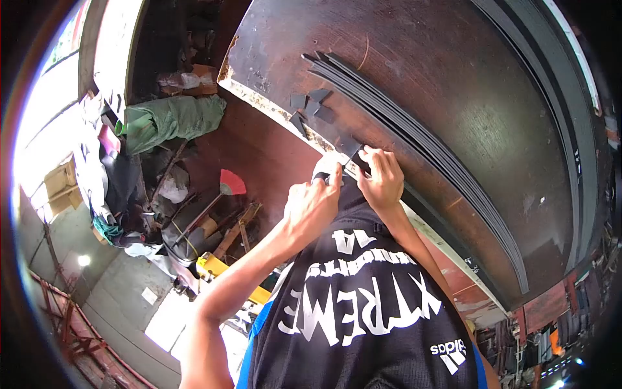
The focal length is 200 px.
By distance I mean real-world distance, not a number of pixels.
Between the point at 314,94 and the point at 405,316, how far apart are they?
15.49 inches

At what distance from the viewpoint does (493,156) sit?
11.89 inches

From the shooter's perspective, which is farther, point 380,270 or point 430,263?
point 430,263

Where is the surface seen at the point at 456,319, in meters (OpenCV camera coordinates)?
(0.191, 0.177, 0.192)

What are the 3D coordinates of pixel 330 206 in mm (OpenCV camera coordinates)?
(12, 16, 296)

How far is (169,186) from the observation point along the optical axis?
1.803m

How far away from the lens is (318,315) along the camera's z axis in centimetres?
20.3

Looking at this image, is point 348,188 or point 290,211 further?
point 348,188

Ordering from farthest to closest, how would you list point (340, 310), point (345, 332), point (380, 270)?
point (380, 270) > point (340, 310) > point (345, 332)

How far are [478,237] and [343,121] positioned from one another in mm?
485

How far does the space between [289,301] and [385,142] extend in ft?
1.084

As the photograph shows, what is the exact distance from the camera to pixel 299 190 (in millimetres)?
304

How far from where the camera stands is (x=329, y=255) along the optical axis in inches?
12.58

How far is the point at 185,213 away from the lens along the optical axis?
197.9 centimetres

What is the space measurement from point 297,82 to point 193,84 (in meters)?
1.111

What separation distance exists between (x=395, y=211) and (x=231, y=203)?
5.643ft

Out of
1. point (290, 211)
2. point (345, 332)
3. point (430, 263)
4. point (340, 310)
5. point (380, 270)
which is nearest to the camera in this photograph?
point (345, 332)

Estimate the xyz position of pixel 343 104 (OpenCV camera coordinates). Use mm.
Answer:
(41, -175, 355)

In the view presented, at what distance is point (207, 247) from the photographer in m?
1.338

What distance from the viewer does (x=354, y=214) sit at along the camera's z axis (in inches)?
17.33

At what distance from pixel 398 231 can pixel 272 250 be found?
236mm

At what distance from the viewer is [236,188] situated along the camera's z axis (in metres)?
1.640

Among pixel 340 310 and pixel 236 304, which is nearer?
pixel 340 310
